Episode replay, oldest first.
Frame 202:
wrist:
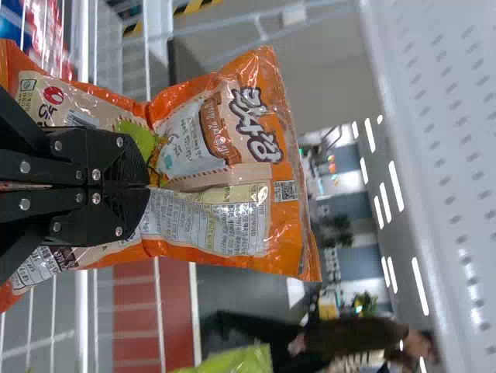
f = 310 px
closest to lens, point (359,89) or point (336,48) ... point (336,48)
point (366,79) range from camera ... 1.68 m
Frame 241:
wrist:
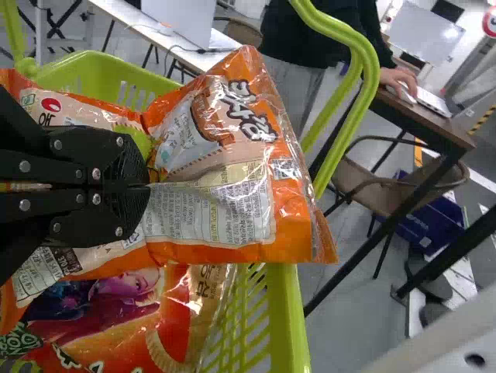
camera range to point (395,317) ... 1.62 m
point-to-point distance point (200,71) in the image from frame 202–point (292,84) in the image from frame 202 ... 0.55 m
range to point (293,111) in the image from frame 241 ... 1.22 m
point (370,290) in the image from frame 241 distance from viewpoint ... 1.73 m
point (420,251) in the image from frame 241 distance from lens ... 2.20 m
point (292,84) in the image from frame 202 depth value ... 1.65 m
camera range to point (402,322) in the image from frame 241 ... 1.60 m
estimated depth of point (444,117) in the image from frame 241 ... 0.99 m
